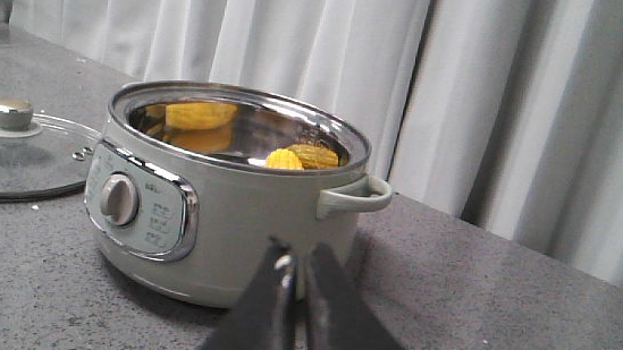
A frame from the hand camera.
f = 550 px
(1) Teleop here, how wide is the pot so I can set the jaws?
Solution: approx. 22.7 cm
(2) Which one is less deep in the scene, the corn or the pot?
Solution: the pot
